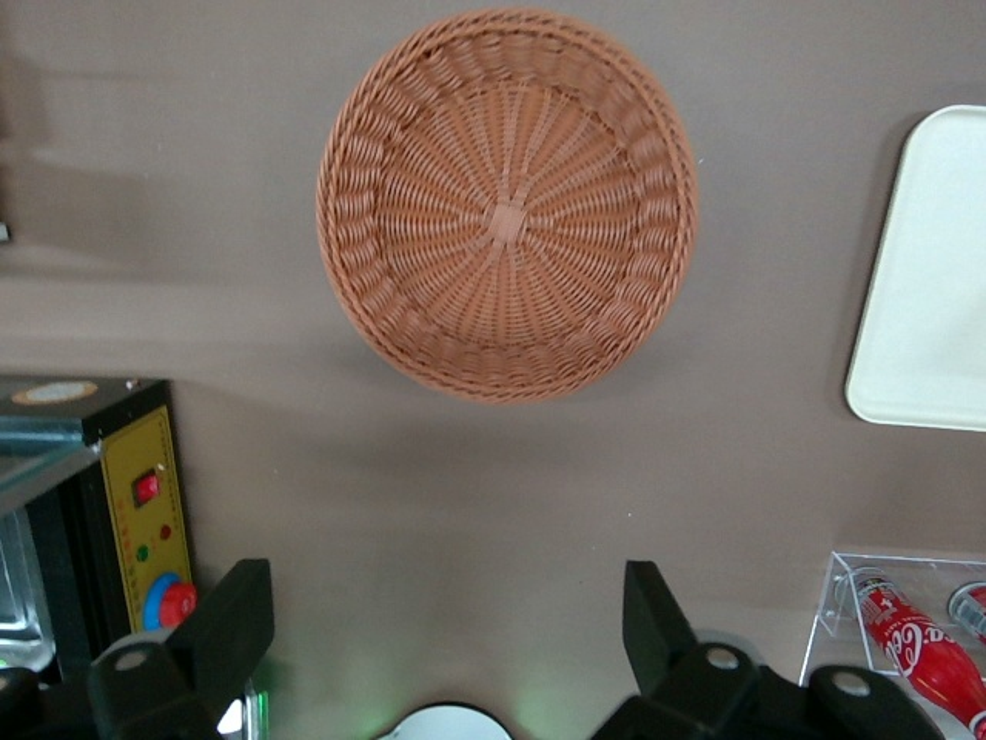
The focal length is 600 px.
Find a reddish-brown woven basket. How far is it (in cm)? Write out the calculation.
Location: (509, 196)
Edges: (318, 205), (695, 205)
Apparent size = 695 − 318 = 377 px
Actual size ≈ 28.9 cm
Depth = focal length × actual size / apparent size = 600 × 28.9 / 377 = 46.0 cm
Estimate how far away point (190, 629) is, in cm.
11.5
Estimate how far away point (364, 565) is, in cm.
61.3
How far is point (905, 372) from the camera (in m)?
0.53
